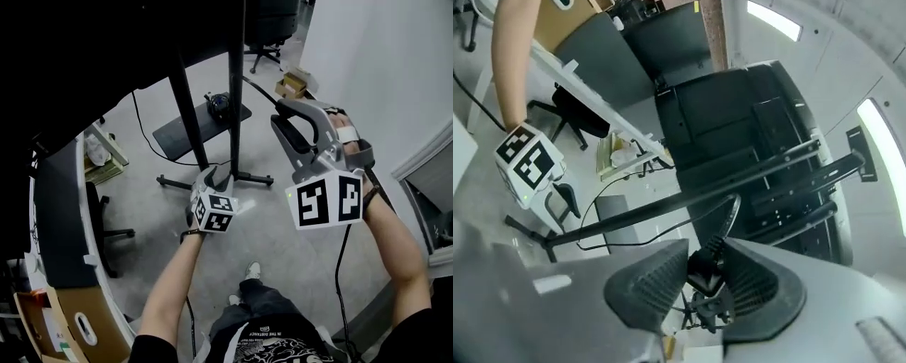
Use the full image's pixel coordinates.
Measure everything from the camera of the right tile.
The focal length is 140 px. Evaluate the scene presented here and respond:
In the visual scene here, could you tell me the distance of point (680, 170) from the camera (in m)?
0.523

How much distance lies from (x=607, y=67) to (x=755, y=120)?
1.994 feet

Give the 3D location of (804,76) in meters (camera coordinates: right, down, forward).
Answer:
(1.693, -1.489, 1.149)

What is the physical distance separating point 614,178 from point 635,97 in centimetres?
99.2

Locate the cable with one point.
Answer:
(705, 271)

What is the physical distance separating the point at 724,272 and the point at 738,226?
1.316 ft

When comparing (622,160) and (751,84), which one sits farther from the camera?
(622,160)

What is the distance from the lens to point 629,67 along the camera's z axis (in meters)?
0.470

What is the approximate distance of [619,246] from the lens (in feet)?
1.968

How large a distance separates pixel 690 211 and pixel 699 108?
413mm

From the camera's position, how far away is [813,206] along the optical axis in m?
0.339

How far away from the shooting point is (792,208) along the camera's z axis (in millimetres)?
363

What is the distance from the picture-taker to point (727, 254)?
0.096 m

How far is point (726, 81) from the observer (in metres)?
0.512

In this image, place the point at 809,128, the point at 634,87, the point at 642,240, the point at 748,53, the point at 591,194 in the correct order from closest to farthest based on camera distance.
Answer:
the point at 809,128, the point at 634,87, the point at 591,194, the point at 642,240, the point at 748,53

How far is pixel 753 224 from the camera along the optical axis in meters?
0.434

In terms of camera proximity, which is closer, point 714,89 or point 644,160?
point 714,89

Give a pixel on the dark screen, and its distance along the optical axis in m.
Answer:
[728, 119], 0.497 m

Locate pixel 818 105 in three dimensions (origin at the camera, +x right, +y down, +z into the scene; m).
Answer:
(1.875, -1.043, 1.171)
